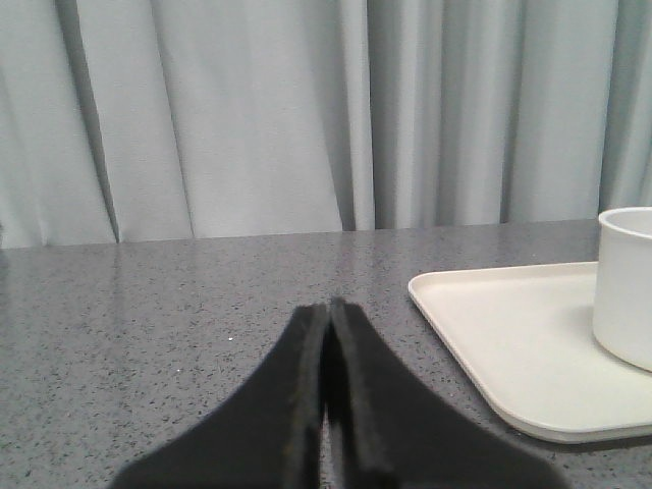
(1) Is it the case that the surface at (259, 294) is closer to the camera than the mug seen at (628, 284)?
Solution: no
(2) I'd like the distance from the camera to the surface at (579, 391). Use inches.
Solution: Looks like 11.6 inches.
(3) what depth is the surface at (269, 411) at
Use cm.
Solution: Somewhere near 7.3 centimeters.
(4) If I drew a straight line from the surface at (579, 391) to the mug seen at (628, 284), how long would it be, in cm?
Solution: roughly 7.1 centimeters
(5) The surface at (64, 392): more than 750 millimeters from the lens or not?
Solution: no
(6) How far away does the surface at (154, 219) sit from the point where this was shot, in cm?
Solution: It's about 61.7 centimeters away.
